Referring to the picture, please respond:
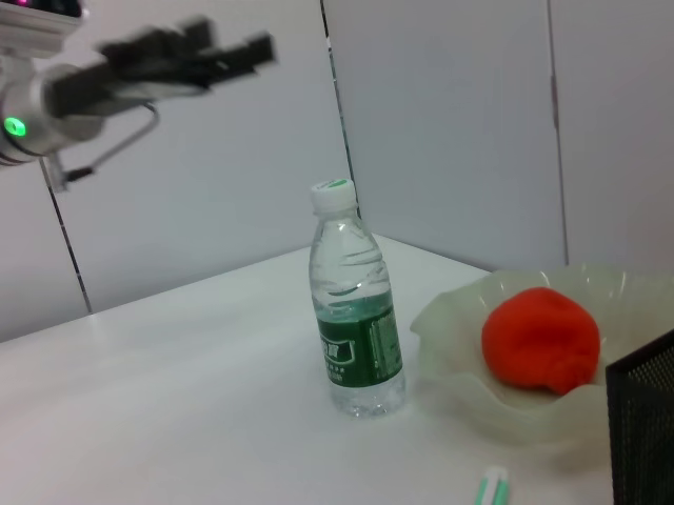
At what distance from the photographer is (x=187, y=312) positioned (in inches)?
30.05

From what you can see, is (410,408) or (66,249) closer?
(410,408)

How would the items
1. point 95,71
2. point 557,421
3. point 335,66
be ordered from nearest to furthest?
point 557,421 → point 95,71 → point 335,66

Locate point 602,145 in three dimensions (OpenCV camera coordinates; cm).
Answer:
(22.1, -9.3, 54.9)

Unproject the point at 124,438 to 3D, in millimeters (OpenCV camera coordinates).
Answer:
(-175, 148, 515)

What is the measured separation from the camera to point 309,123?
90.3 centimetres

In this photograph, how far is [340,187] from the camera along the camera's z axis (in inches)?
17.48

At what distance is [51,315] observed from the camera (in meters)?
0.815

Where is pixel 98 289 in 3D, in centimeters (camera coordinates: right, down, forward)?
(-31.8, 4.7, 83.2)

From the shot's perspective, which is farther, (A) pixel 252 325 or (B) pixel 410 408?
(A) pixel 252 325

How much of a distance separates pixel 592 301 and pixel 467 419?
0.160 m

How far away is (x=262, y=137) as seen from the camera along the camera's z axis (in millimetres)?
879

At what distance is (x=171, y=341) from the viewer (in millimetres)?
689

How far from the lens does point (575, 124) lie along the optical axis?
1.865ft

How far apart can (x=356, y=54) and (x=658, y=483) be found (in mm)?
676

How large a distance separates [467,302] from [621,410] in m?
0.261

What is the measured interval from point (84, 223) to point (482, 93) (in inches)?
19.99

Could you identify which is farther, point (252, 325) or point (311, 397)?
point (252, 325)

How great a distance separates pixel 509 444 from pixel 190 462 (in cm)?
22.6

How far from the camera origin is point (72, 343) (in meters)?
0.730

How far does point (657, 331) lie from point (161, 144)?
61.4cm

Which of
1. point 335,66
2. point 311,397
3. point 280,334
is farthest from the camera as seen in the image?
point 335,66

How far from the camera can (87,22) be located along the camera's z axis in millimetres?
755
